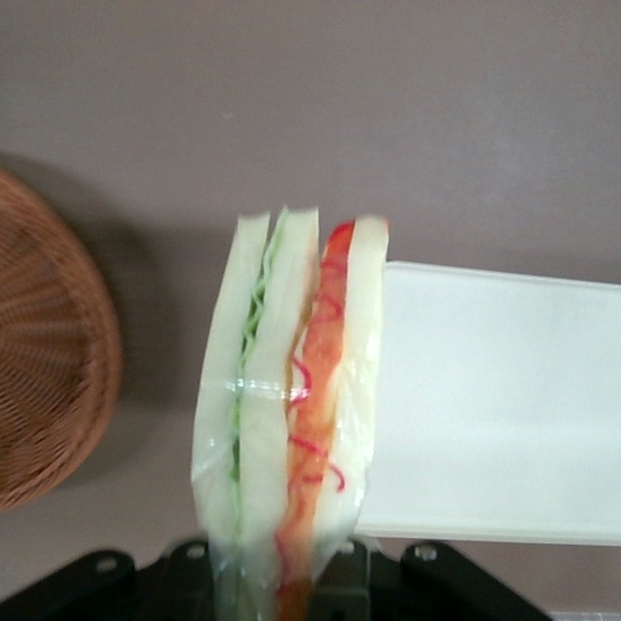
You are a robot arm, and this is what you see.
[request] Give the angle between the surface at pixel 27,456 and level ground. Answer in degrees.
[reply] About 60 deg
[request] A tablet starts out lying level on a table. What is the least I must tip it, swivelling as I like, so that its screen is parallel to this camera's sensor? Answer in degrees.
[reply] About 13 deg
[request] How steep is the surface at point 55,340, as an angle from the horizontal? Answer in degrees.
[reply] About 3 deg
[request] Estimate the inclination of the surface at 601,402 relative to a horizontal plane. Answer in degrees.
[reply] About 0 deg
